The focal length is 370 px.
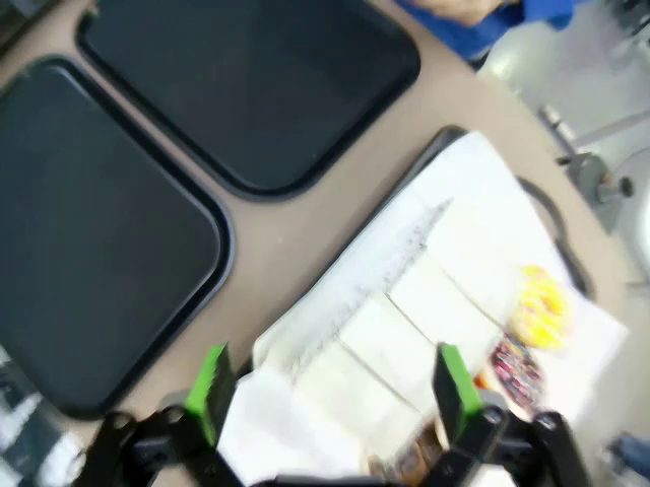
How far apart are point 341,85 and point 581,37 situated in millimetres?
2340

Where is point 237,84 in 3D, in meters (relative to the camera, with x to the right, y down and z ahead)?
(-0.085, -0.160, 0.323)

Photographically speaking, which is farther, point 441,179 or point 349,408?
point 441,179

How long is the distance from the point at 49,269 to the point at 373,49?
397 millimetres

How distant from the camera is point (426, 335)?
11.16 inches

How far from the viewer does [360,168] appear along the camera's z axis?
0.341m

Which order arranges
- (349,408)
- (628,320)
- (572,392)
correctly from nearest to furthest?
(349,408), (572,392), (628,320)

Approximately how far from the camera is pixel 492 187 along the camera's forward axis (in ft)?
1.142

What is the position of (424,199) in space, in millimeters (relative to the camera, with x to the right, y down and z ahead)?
(93, -49, 339)

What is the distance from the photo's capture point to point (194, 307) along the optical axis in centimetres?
30.1

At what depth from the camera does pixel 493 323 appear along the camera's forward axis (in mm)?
295

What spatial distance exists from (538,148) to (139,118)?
44.8cm

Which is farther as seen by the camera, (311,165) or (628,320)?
(628,320)

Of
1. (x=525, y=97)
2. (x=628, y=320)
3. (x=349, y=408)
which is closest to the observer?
(x=349, y=408)

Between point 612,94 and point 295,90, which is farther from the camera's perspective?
point 612,94

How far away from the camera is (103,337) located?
0.926 feet

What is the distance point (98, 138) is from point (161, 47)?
115 mm

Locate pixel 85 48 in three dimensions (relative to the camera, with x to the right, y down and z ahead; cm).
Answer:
(-26.0, -22.0, 29.4)

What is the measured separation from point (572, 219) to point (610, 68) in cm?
228.9

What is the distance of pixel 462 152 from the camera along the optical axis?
1.131 ft

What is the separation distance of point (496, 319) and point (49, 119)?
474 millimetres

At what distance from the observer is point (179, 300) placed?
0.299 metres

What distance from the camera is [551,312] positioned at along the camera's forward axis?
309 mm
